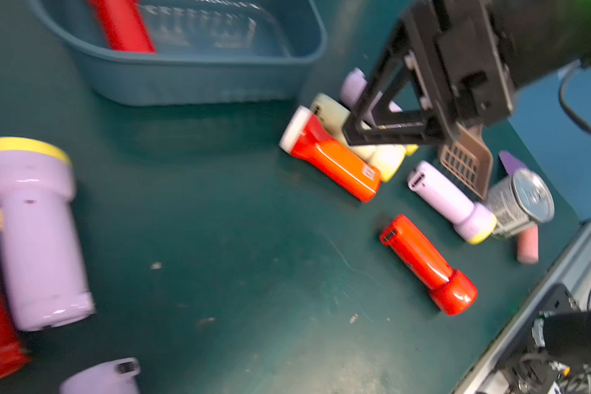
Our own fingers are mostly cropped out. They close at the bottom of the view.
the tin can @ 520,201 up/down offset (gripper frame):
down: 0.03 metres
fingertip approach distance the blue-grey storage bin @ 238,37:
0.33 metres
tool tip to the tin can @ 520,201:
0.35 metres
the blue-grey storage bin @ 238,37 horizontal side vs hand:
left
